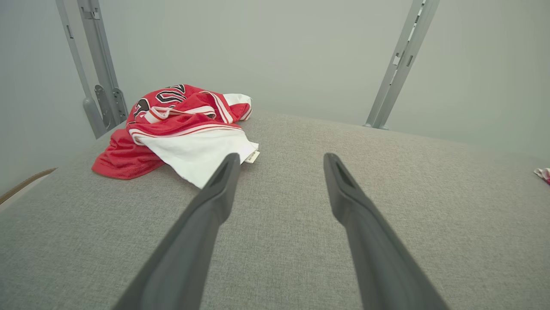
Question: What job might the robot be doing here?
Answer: Probably picking up or handling clothing

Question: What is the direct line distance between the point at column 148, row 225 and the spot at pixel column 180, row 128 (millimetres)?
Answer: 133mm

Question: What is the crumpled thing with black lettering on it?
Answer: A sports jersey or similar garment

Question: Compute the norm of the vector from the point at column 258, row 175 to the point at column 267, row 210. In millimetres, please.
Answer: 57mm

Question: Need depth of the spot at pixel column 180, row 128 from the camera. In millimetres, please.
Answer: 291mm

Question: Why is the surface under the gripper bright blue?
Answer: It isn't blue; it's grey.

